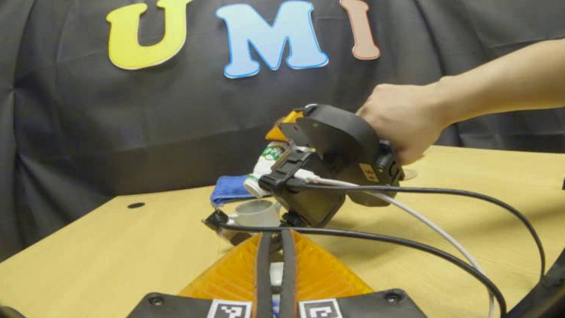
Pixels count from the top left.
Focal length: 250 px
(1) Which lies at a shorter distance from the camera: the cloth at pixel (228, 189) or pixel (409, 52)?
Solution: cloth at pixel (228, 189)
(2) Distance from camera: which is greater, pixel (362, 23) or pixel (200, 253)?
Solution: pixel (362, 23)
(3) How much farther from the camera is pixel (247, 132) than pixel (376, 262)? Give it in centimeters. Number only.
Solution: 54.4
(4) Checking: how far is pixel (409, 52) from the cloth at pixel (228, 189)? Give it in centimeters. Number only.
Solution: 97.3
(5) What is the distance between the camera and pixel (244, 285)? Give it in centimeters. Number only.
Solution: 8.5
